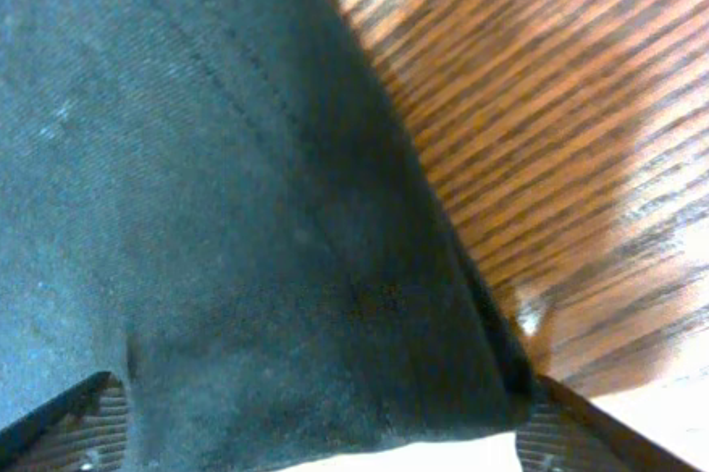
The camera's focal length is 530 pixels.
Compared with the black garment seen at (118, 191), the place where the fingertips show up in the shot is lower.
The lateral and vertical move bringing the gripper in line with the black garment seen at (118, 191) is 4 centimetres to the left and 3 centimetres up.
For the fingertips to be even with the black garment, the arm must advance 2 centimetres.
